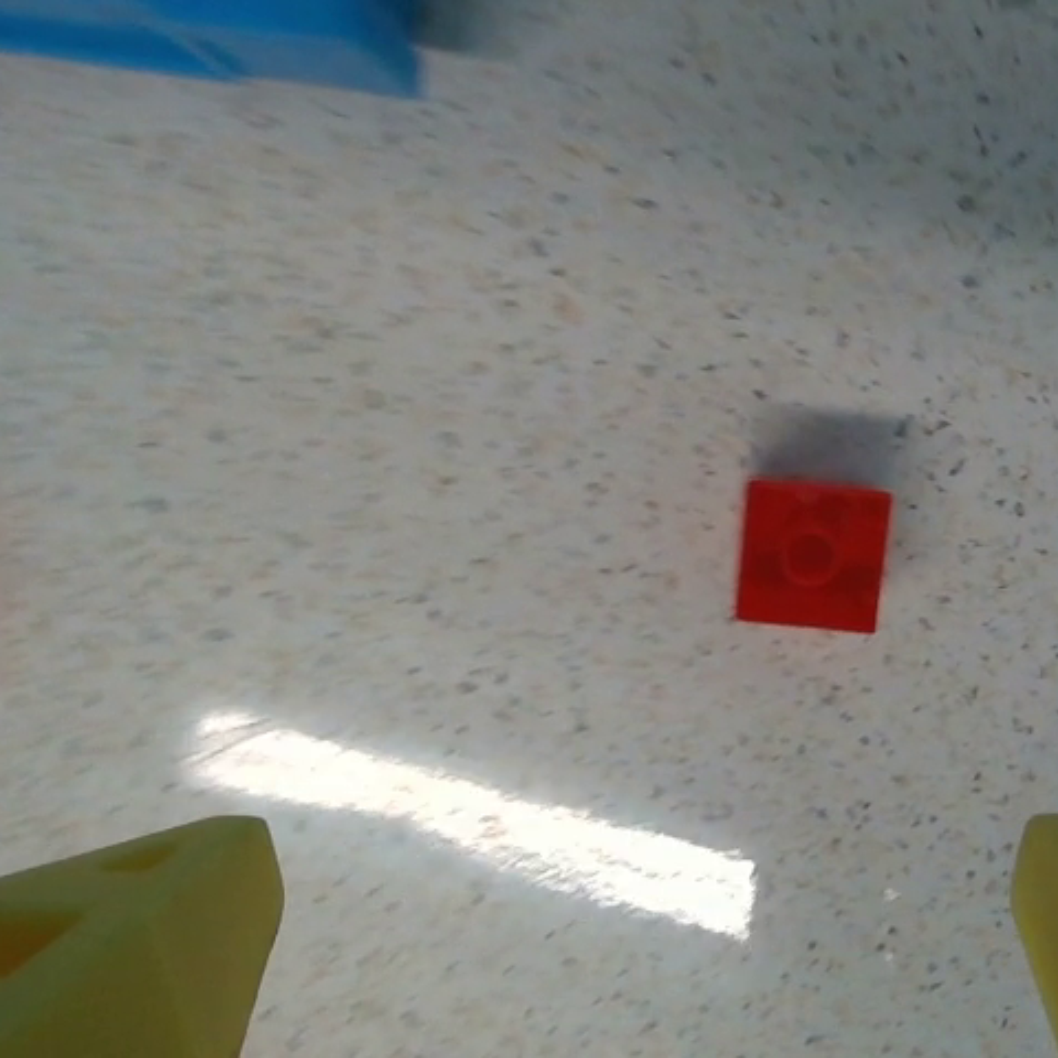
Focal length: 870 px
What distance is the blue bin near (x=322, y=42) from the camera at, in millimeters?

About 156 mm.

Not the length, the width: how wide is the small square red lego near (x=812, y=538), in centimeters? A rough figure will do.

Something like 3 cm.

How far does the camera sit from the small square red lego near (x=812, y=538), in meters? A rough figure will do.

I'd estimate 0.19 m.

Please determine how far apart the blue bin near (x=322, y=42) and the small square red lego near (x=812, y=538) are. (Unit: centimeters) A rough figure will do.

I get 14 cm.

